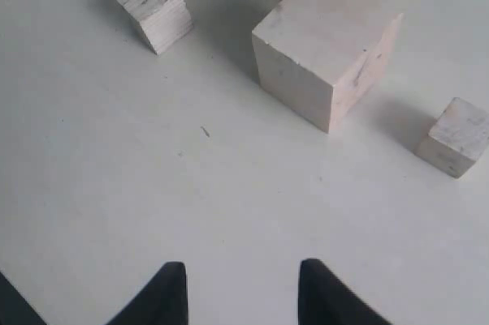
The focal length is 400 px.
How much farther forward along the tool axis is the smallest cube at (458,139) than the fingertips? approx. 18.4 cm
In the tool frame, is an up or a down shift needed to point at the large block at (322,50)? up
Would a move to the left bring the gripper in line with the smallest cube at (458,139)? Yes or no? no
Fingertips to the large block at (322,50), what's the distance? approx. 22.4 cm
